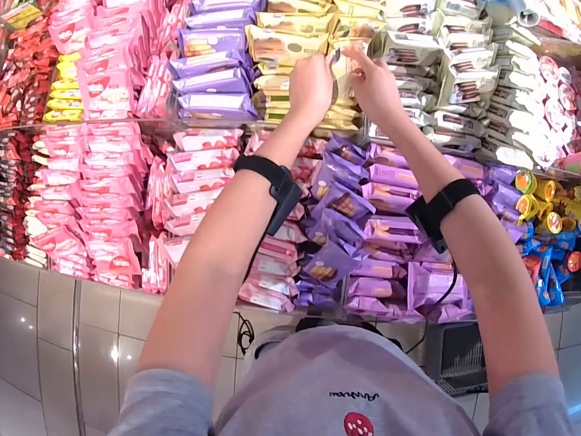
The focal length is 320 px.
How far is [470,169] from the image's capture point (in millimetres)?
468

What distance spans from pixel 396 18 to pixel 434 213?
34.1 centimetres

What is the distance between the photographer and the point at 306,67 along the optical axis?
1.273 ft

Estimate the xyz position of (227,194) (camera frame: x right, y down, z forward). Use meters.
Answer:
(-0.061, -0.022, 0.304)

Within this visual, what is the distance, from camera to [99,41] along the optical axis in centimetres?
40.2

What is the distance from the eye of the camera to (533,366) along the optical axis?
0.183m

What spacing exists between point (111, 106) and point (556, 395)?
2.140ft

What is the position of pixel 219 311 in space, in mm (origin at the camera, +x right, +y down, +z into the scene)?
(-61, 79, 262)

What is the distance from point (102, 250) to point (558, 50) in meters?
1.071

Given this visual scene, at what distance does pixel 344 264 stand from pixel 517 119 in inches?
18.38

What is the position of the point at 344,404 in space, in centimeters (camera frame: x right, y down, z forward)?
(3.8, 13.9, 20.8)

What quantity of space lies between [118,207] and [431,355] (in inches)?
55.45

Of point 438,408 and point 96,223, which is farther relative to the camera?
point 96,223

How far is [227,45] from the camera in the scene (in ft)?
1.414

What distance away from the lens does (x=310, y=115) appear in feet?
1.219

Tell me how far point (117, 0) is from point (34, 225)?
0.507m

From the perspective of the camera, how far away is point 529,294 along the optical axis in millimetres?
217

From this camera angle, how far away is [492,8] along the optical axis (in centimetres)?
39.4

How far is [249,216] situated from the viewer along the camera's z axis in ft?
1.005
